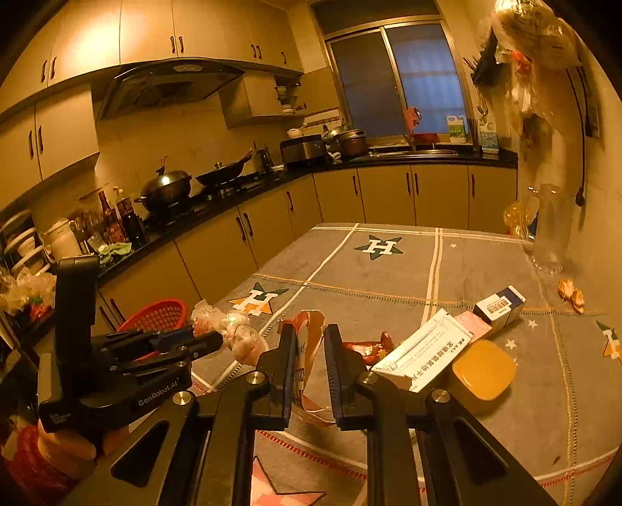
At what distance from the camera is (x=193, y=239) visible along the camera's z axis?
3.137 feet

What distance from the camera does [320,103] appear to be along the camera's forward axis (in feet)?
5.812

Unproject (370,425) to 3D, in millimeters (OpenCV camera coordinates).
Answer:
(20, 49, 61)

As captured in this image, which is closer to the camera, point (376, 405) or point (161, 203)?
point (376, 405)

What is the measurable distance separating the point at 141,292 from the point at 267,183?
2.953 feet

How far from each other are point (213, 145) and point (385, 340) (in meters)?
1.765

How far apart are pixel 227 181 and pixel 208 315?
1325 millimetres

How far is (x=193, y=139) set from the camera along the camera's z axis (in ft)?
4.404

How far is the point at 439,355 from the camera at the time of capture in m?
0.189

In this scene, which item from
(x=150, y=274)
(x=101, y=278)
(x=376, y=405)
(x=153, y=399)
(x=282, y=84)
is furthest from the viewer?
(x=282, y=84)

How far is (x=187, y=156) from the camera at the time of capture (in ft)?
4.403

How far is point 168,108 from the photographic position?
1.116 m

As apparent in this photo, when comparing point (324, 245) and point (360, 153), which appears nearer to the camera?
point (324, 245)

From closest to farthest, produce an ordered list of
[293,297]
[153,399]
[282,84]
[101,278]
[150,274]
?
[153,399], [293,297], [101,278], [150,274], [282,84]

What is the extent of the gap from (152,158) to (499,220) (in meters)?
2.161

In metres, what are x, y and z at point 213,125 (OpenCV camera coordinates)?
(-0.692, -1.064, 1.449)

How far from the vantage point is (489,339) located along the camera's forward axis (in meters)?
0.218

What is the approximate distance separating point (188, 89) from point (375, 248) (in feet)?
4.790

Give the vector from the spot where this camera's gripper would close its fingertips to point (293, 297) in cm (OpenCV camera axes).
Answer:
(-2.3, 1.0, 25.7)

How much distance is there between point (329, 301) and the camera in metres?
0.358

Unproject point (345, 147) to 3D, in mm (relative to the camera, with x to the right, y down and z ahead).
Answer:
(316, -975, 1729)

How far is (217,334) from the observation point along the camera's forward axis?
204mm

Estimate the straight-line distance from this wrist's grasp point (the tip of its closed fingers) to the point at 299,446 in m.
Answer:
0.134

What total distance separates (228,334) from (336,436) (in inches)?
5.46

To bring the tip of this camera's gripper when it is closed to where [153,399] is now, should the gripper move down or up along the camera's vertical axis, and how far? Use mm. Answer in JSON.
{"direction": "down", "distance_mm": 42}

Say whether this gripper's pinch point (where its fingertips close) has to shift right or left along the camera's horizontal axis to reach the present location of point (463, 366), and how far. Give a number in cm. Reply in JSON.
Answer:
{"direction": "right", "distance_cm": 14.7}
